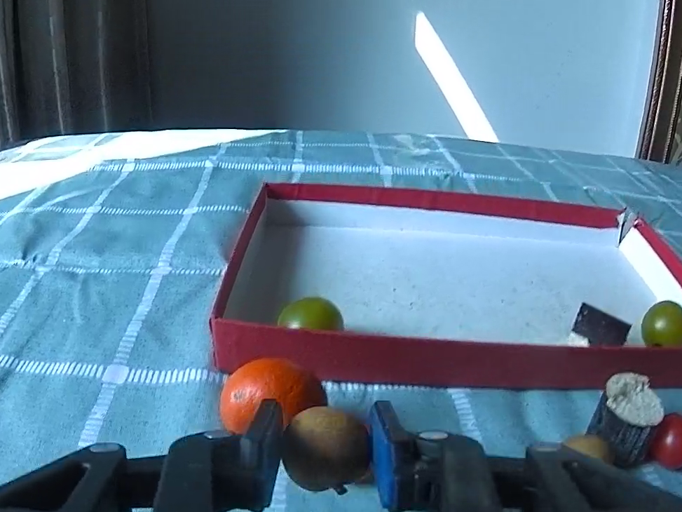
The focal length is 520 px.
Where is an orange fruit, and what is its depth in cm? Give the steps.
Pixel: (271, 377)
Edges: (219, 401), (320, 383)
Span in the image = √((320 − 219)² + (401 − 383)²) = 103 px
Actual span ≈ 4.2 cm
Depth = focal length × actual span ÷ span in the image = 520 × 4.2 ÷ 103 = 21.2 cm
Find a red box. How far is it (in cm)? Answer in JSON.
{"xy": [450, 288], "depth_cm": 34.3}
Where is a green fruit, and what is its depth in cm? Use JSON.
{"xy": [664, 323], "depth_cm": 27.6}
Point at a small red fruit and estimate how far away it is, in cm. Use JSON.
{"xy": [672, 440], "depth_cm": 20.5}
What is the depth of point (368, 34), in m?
1.098
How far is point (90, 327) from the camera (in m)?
0.288
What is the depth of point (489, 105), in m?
1.109
